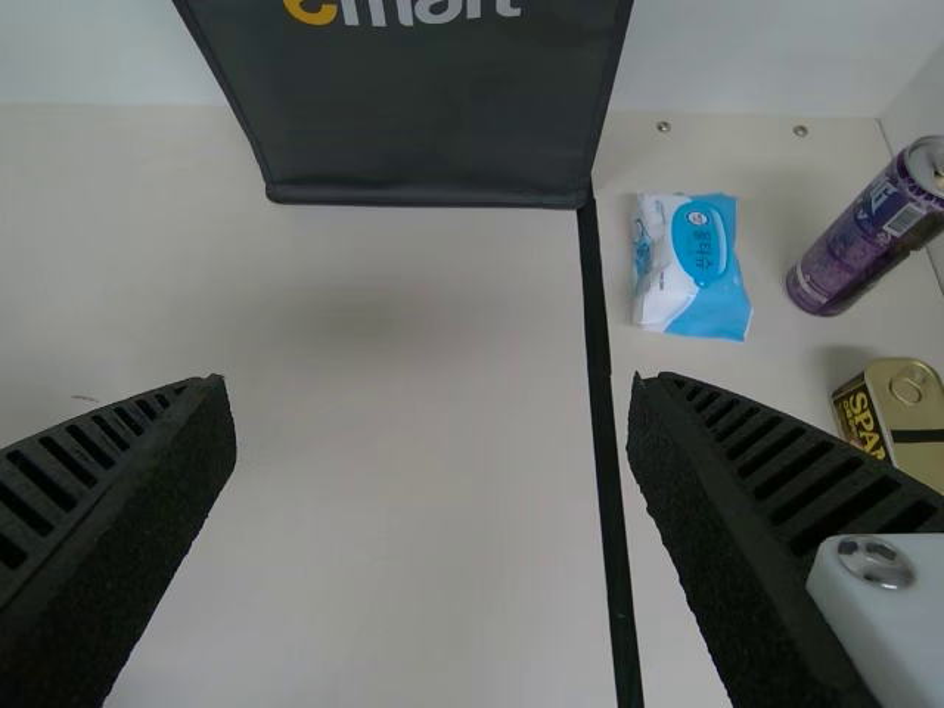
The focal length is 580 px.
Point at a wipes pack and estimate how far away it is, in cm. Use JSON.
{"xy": [689, 288], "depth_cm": 44.7}
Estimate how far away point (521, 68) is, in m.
0.406
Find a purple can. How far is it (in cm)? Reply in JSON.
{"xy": [893, 220], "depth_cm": 38.9}
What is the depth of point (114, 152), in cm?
55.8
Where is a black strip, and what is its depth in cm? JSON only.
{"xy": [592, 269], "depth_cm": 51.3}
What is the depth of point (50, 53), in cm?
53.4
